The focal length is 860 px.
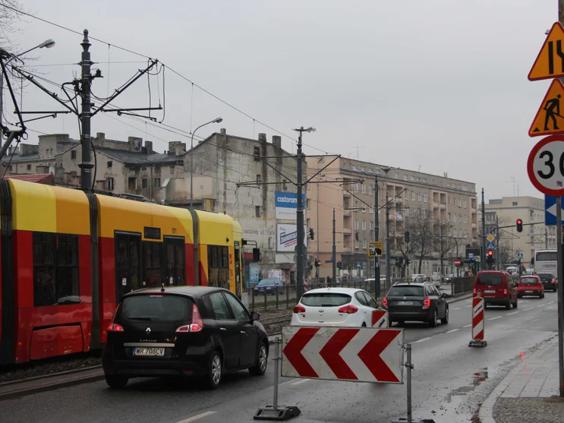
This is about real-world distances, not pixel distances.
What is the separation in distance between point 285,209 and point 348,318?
47.3 metres

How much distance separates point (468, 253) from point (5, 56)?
5084 cm

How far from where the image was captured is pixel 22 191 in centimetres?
1467

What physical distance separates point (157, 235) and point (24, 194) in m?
4.95

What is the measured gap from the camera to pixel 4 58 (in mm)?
17702

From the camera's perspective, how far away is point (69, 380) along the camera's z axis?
545 inches

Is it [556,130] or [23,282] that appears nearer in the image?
[556,130]

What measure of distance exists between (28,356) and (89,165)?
7316 mm

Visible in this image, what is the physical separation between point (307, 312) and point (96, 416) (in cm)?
1035

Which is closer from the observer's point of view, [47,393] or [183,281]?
[47,393]

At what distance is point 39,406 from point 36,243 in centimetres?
437

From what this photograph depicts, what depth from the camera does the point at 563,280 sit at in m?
13.0

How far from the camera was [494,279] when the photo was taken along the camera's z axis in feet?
137

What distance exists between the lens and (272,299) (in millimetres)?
42173

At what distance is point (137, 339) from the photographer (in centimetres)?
1256

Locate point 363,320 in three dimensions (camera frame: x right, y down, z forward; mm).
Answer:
(1956, 2608, 20394)

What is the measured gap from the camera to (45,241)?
1521cm

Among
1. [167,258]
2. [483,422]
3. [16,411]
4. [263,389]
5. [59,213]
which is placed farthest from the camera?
[167,258]

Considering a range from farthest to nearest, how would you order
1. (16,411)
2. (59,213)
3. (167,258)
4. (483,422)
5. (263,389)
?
(167,258)
(59,213)
(263,389)
(16,411)
(483,422)

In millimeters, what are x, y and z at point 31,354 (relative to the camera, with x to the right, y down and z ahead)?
(-4190, 2389, 14419)

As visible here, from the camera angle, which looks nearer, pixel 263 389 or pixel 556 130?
pixel 556 130

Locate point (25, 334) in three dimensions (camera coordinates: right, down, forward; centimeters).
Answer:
(-425, 204, 1430)

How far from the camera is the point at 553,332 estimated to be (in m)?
26.4
